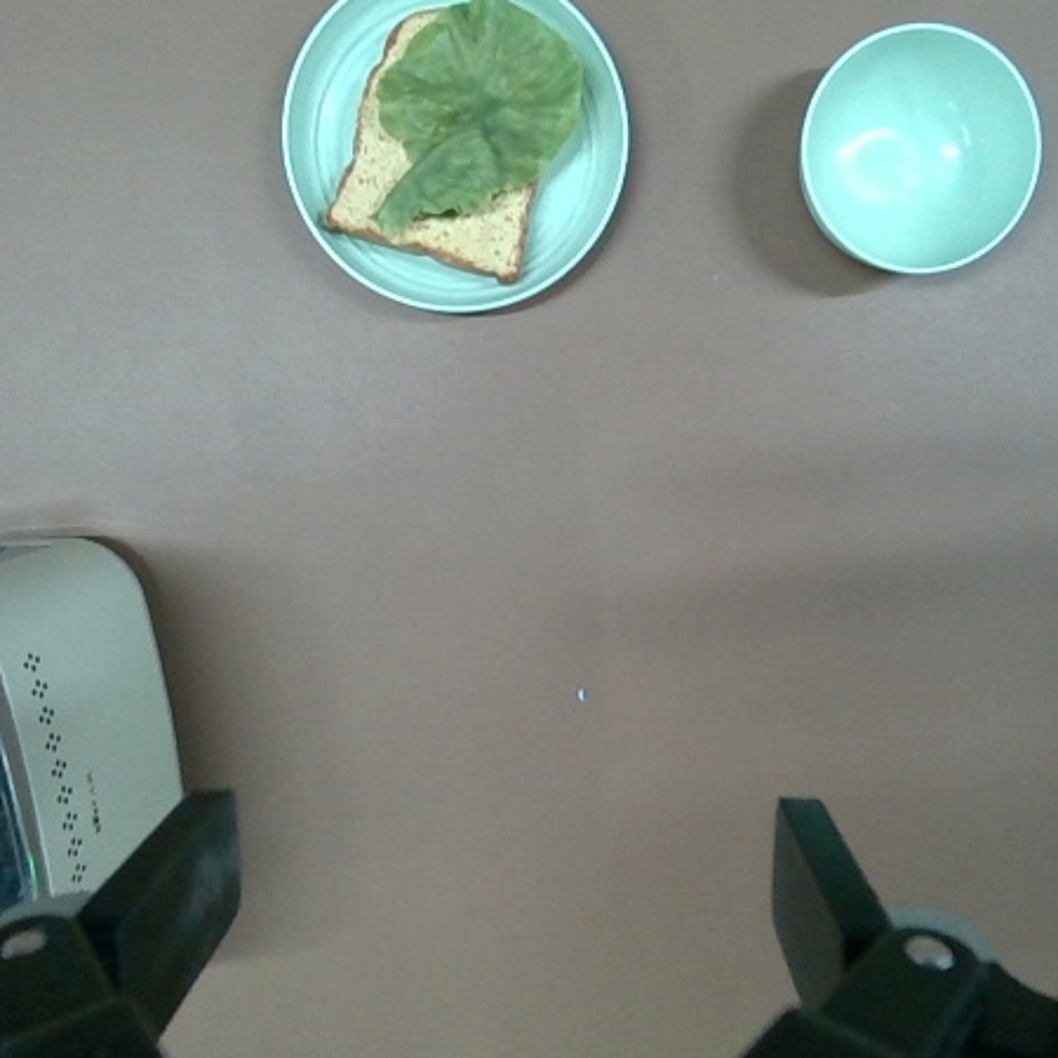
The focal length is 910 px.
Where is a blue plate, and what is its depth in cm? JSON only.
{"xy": [581, 186], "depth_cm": 53.8}
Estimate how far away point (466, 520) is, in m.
0.56
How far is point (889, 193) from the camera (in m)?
0.54
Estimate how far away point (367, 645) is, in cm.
57.1
